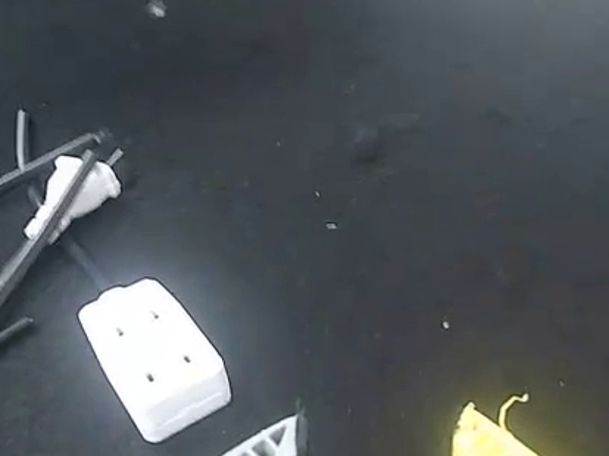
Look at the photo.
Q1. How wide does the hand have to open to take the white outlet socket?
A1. roughly 32 mm

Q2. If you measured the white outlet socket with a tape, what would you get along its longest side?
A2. It comes to about 54 mm.

